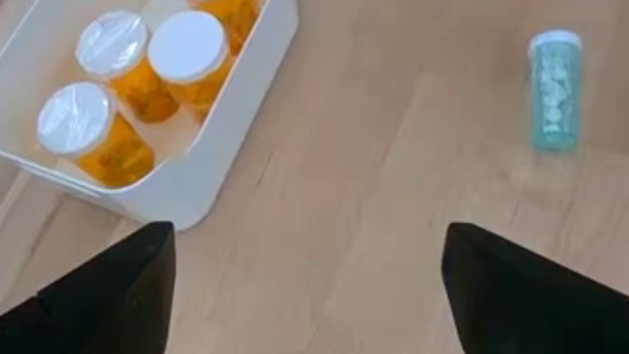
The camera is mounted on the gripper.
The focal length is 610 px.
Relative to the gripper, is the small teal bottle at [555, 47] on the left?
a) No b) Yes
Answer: a
